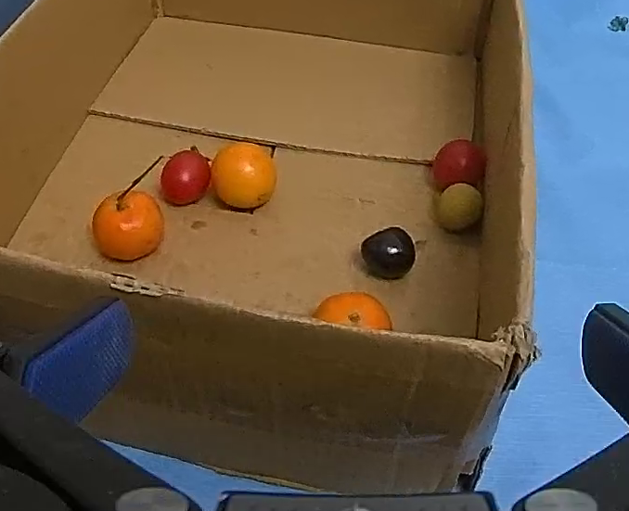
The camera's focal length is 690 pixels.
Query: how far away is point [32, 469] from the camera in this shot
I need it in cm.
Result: Around 6.9 cm.
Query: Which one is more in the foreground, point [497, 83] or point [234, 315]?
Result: Point [234, 315].
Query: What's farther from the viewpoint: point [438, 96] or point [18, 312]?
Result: Point [438, 96].
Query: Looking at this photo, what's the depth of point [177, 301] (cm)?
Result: Around 24.2 cm.
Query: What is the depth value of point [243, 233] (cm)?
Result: Around 40.2 cm.
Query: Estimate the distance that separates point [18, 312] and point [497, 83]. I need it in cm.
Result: Around 29.9 cm.
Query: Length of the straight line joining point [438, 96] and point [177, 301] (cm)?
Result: Around 30.6 cm.
